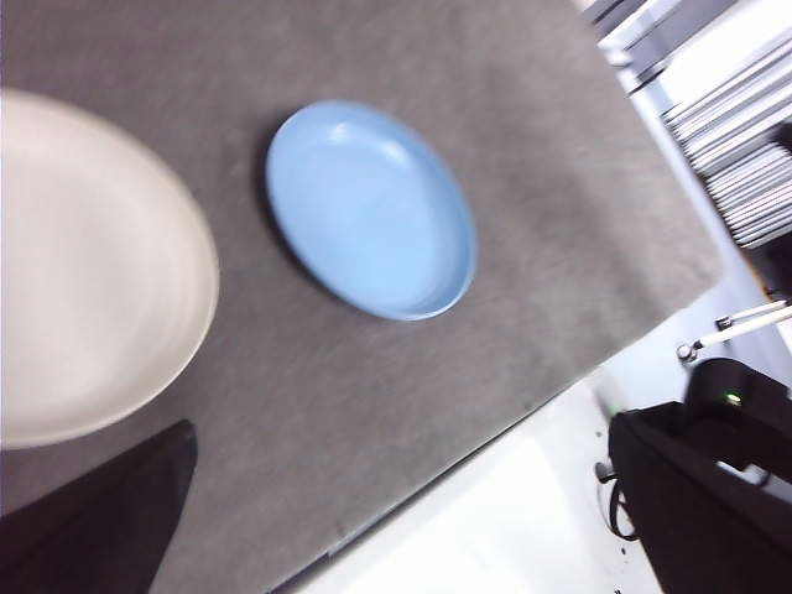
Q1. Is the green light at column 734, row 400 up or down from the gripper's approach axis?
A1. You'd move down.

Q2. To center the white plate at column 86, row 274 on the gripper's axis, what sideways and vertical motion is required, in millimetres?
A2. It's 186 millimetres left and 31 millimetres down.

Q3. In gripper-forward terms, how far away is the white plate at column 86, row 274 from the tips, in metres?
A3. 0.207 metres in the pointing direction.

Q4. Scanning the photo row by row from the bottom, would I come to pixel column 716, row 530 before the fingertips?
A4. Yes.

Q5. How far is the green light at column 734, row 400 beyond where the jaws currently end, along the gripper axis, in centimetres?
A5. 30.4 centimetres from the fingertips.

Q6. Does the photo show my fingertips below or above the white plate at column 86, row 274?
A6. In the photo, the fingertips are below the white plate at column 86, row 274.

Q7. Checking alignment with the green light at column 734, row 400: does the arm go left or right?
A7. Easy: right.

